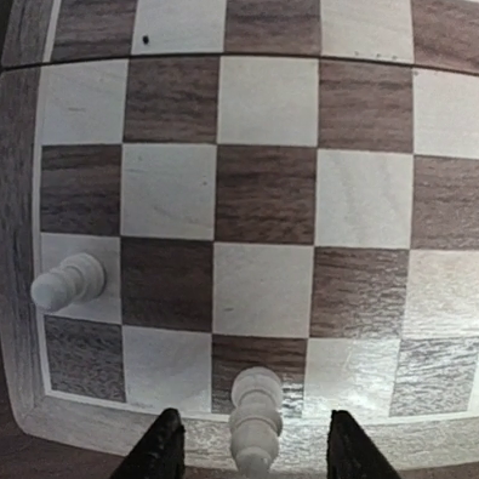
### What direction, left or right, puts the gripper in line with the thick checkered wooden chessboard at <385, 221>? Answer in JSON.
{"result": "right"}

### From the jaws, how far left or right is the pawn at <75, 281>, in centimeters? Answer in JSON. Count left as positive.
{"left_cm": 5}

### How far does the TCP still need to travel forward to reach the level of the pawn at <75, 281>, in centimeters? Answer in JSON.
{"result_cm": 3}

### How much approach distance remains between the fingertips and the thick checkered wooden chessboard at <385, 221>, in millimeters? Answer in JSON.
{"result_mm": 48}

